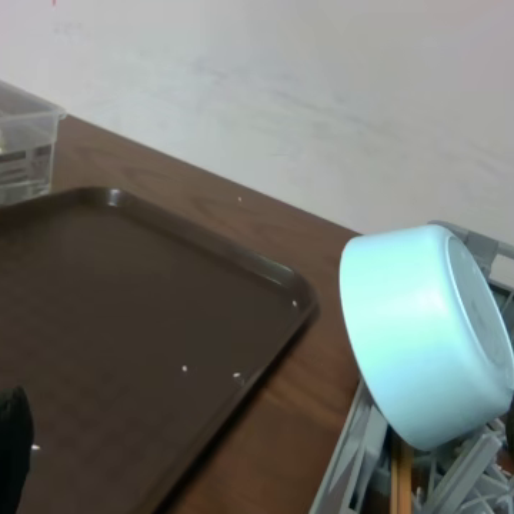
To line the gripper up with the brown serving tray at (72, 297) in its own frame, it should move 16.5 cm left and 11.7 cm down.
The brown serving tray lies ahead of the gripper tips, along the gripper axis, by 25.4 cm.
